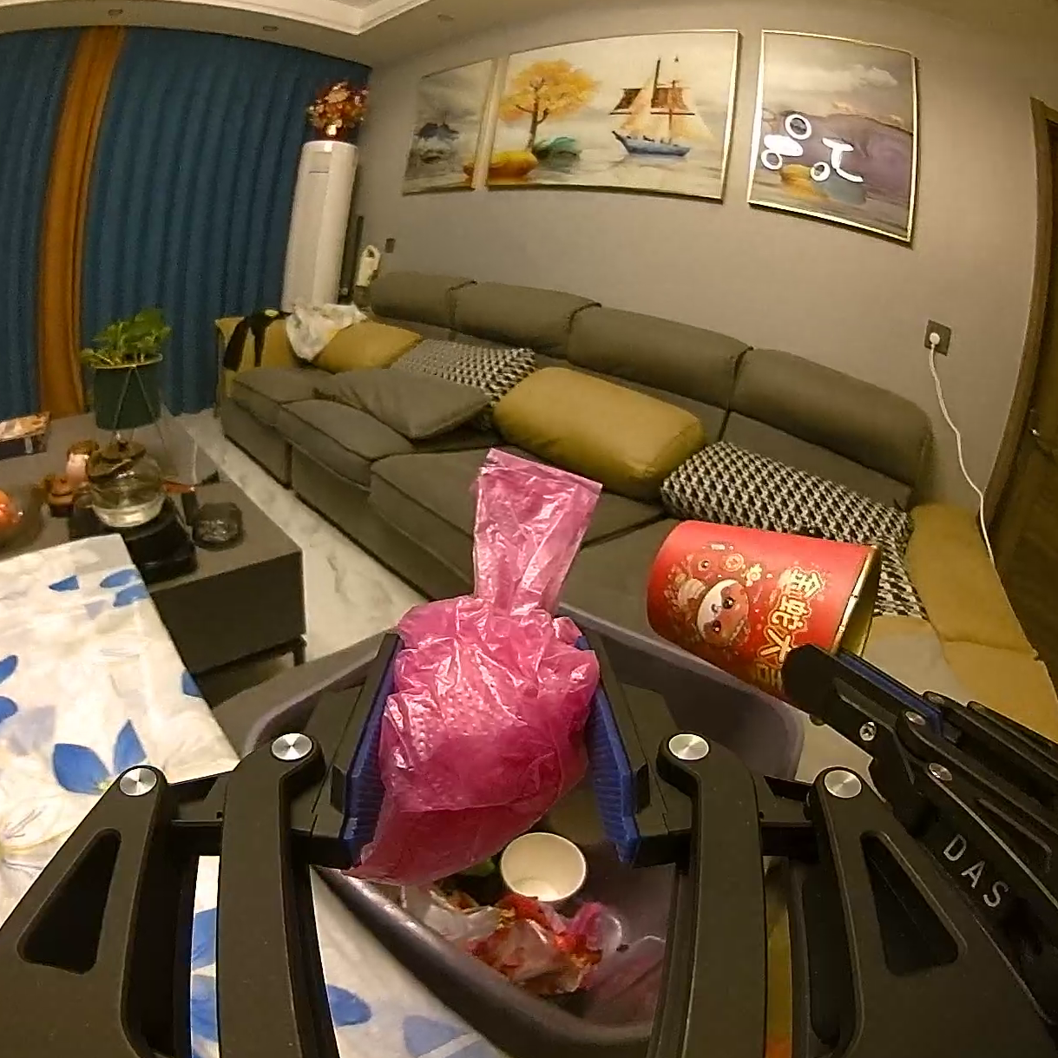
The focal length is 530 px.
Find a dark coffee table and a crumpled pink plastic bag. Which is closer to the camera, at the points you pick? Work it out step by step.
Dark coffee table: pixel (224, 575), depth: about 82.2 cm
Crumpled pink plastic bag: pixel (502, 705), depth: about 9.0 cm
Compare the depths: 9.0 < 82.2
Answer: crumpled pink plastic bag
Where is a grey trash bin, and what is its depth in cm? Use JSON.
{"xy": [745, 713], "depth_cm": 28.1}
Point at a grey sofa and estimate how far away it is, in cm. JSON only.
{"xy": [657, 354], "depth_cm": 163.1}
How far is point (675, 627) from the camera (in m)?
0.177
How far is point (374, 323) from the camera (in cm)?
235.2
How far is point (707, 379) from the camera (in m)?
1.528
